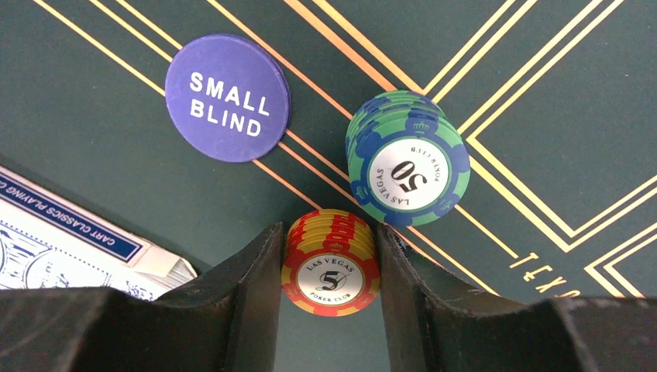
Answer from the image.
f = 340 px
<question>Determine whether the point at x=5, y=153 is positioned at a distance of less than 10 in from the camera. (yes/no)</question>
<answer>yes</answer>
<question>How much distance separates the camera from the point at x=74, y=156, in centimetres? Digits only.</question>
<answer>14.5</answer>
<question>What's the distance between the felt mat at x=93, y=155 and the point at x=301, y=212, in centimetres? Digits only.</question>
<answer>9.3</answer>
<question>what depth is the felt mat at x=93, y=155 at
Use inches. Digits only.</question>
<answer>5.7</answer>
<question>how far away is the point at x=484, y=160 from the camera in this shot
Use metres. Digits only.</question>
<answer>0.132</answer>
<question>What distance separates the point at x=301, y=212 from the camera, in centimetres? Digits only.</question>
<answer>14.9</answer>
